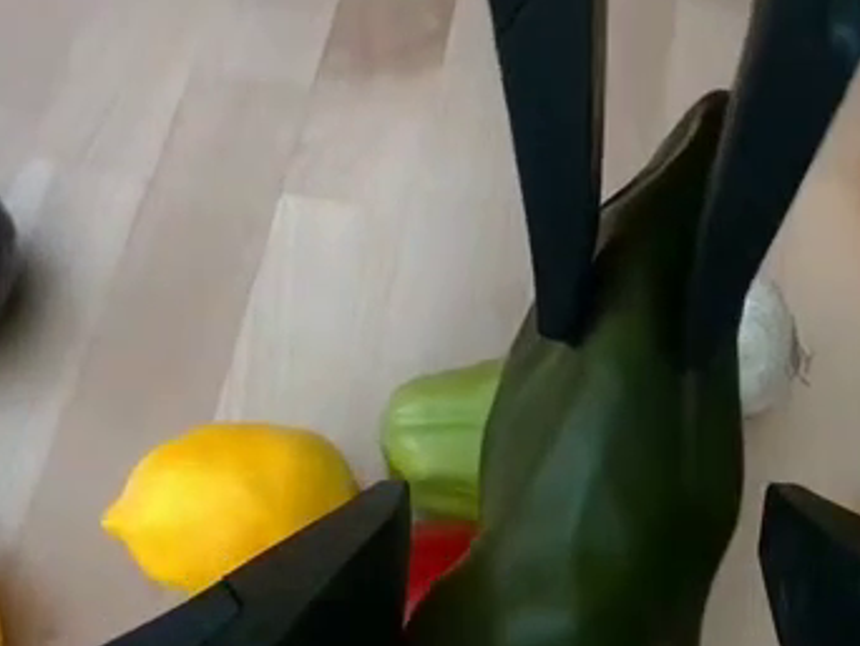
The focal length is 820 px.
the red pepper lateral side: Left
camera depth of the red pepper: 23 centimetres
EE vertical move in image to aim at the red pepper: Down
